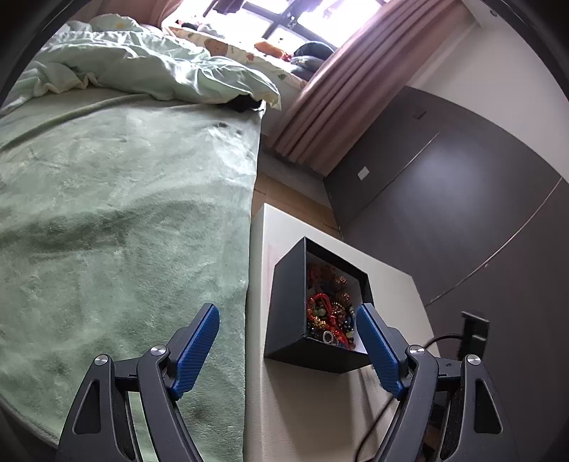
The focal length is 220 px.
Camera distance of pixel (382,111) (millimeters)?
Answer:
1382 millimeters.
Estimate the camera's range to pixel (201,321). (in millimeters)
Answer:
94 millimeters.
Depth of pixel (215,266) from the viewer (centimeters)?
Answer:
21.5 centimeters.
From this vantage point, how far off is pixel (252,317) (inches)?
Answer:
8.4 inches.
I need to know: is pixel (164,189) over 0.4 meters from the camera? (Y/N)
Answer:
N.
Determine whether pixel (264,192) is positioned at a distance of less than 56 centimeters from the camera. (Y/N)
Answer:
N.
